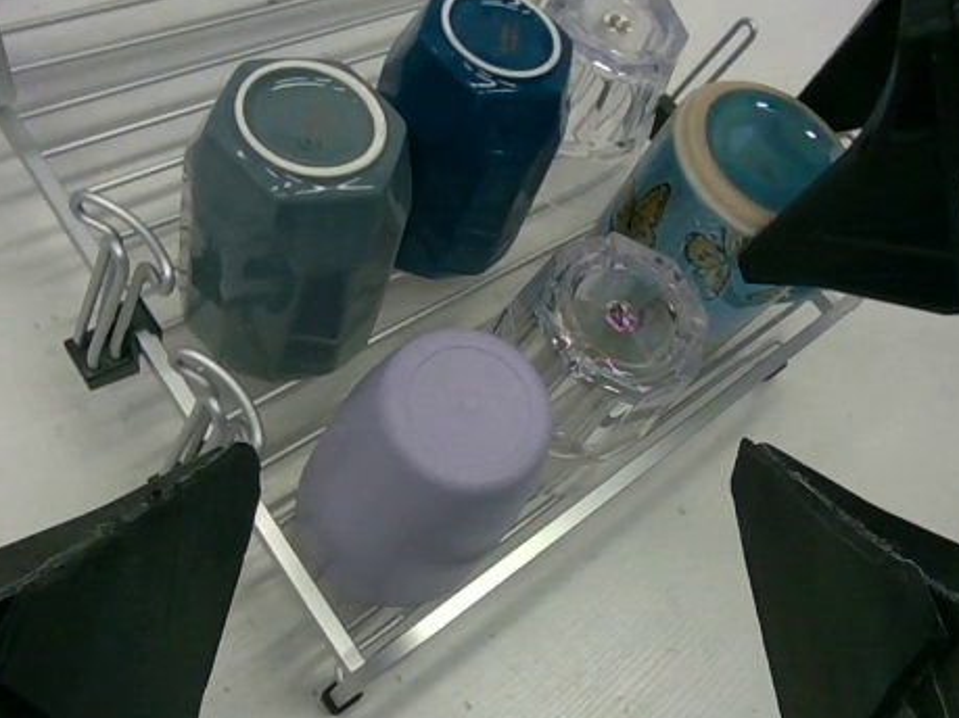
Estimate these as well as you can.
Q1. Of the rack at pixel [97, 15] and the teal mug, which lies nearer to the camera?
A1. The teal mug is closer to the camera.

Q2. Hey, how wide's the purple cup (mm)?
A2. Around 63 mm across.

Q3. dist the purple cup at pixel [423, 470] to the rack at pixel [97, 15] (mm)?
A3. Just about 366 mm.

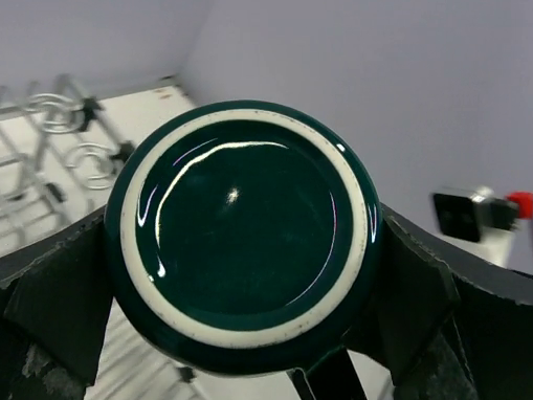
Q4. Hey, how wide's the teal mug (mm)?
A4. Around 79 mm across.

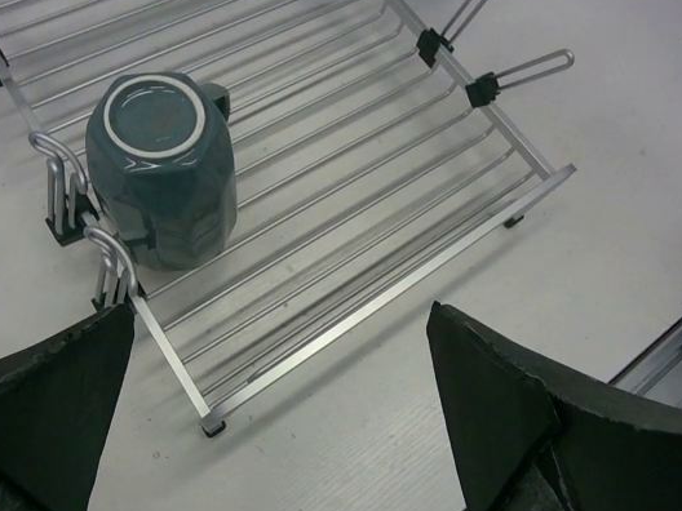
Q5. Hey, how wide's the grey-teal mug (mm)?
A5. Around 72 mm across.

